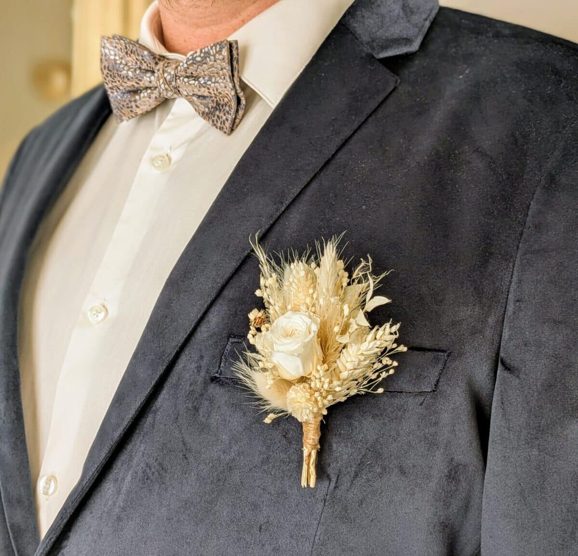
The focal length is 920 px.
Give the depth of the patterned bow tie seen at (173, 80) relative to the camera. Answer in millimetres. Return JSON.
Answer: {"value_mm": 576}
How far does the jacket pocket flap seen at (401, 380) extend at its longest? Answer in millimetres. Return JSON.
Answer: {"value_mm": 116}
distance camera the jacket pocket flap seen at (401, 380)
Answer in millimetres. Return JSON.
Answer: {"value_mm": 483}
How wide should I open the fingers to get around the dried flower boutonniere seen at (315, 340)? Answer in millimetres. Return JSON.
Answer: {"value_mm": 78}
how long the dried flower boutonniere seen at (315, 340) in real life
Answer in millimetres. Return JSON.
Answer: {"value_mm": 121}
